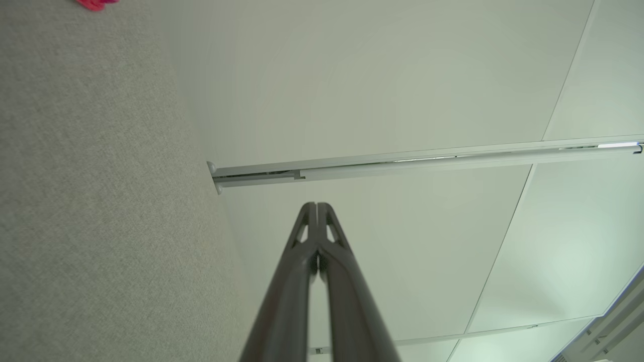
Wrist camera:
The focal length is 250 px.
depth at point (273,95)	638 millimetres
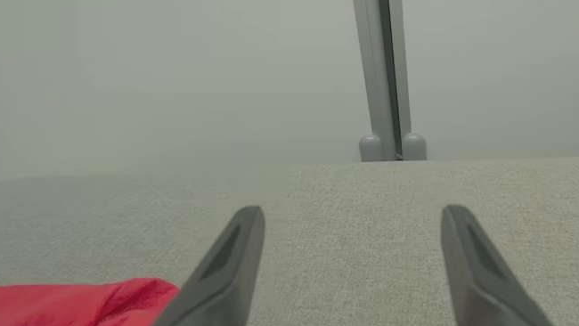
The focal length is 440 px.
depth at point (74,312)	233 millimetres
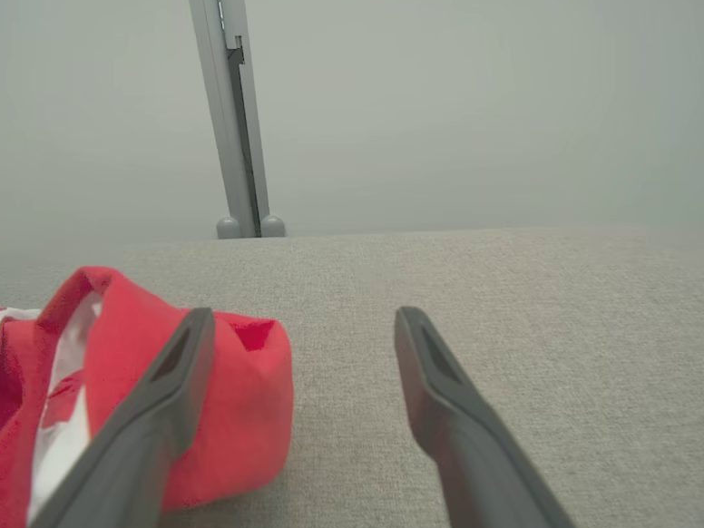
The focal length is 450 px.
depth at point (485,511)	64 millimetres
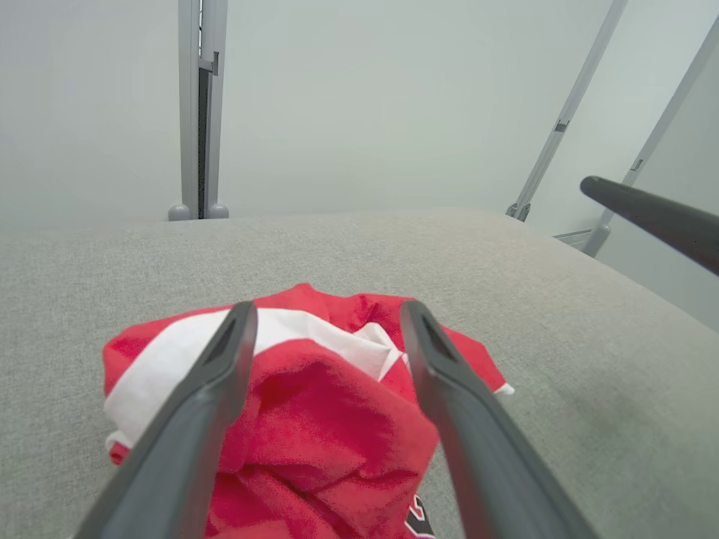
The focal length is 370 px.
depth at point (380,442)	125 millimetres
